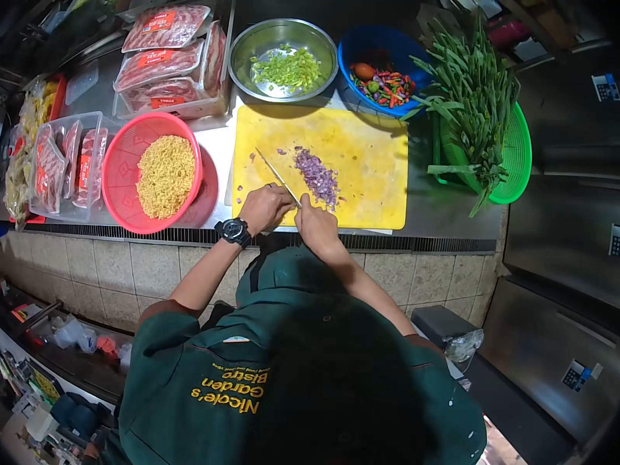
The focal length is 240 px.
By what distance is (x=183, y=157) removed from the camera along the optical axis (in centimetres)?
47.7

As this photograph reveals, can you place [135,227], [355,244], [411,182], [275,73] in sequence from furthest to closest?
[355,244], [411,182], [275,73], [135,227]

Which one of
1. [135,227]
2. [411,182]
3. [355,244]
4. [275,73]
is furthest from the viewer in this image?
[355,244]

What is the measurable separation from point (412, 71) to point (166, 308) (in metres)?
0.801

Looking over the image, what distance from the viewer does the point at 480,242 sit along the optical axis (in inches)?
63.27

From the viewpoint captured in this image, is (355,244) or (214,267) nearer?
(214,267)

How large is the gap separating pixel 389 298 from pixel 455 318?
1.384 m

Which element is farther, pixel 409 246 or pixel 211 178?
pixel 409 246

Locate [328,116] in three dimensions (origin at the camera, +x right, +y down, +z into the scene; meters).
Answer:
(0.048, -0.287, 0.541)

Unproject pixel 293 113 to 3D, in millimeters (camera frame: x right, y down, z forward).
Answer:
(-38, -288, 527)

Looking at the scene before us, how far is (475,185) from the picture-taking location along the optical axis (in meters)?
0.471

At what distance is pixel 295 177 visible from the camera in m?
0.553

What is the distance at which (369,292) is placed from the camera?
1.375ft

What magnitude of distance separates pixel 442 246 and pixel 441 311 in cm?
49.9

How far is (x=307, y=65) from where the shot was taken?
50.4 cm

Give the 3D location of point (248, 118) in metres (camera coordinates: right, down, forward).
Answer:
(-0.146, -0.274, 0.511)

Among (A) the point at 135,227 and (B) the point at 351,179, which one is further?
(B) the point at 351,179

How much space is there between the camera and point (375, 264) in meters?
1.494

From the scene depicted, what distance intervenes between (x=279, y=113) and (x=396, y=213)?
1.282ft

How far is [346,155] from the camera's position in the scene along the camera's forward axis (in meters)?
0.562

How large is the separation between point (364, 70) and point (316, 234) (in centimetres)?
44.1

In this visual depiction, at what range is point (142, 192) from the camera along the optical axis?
47.1 cm

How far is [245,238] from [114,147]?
0.393m
